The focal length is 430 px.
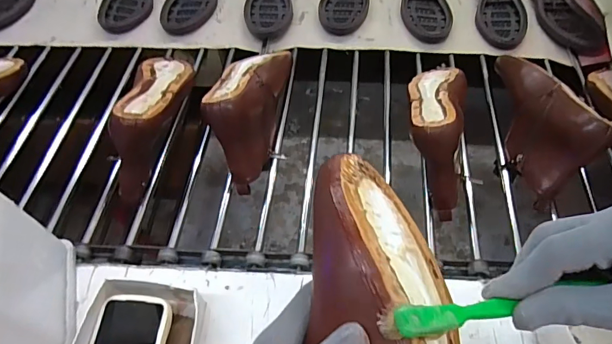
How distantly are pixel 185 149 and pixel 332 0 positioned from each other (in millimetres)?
434

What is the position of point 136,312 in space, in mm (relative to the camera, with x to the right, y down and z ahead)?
(-190, 158, 491)

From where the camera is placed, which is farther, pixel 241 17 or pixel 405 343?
pixel 241 17

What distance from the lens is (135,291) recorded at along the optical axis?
0.483m

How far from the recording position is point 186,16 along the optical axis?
87.5 cm

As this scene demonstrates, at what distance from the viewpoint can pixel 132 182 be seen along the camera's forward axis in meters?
0.625

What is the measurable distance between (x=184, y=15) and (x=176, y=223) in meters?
0.473

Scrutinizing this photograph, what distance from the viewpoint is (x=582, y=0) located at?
2.790ft

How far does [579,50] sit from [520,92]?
0.235 meters

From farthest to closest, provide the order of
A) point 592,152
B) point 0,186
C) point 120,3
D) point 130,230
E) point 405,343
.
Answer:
point 120,3 > point 0,186 > point 130,230 > point 592,152 > point 405,343

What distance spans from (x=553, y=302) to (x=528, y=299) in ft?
0.039

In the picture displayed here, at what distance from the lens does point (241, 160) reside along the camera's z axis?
0.618 metres

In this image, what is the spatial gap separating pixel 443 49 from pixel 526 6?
0.762 ft

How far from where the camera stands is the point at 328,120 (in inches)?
37.42

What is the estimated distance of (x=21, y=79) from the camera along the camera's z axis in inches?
31.37

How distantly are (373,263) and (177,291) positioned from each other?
328mm

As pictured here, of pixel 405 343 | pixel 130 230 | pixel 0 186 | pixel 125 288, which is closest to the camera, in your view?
pixel 405 343

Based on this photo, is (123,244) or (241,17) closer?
(123,244)

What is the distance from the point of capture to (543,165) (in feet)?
1.914

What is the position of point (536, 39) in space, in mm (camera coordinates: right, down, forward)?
(443, -253, 796)

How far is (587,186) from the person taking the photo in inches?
23.70

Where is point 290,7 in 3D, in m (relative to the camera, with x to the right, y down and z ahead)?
(-0.029, -0.330, 0.867)
